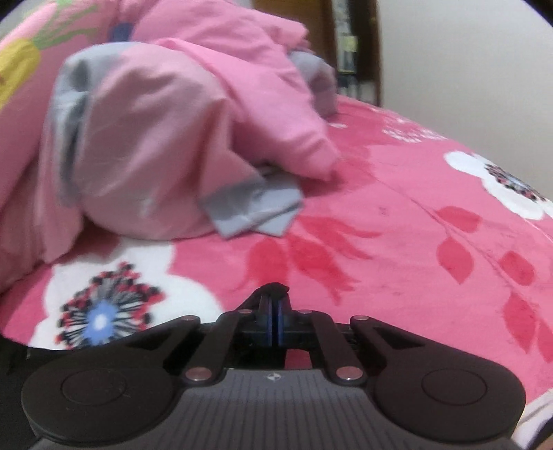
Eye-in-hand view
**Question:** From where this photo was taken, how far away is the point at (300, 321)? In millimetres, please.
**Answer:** 102 mm.

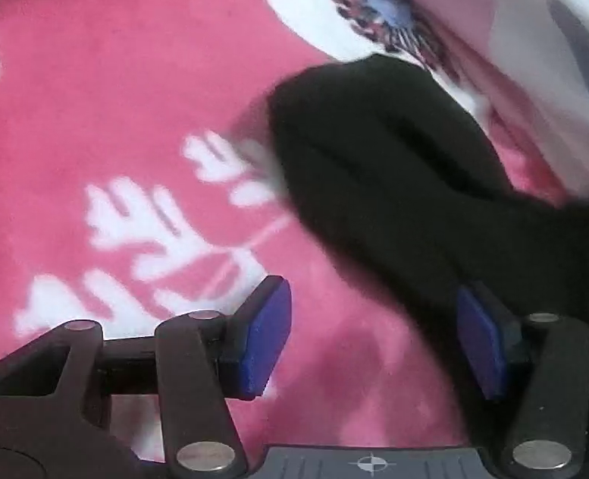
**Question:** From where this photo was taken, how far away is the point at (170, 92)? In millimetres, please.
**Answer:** 195 mm.

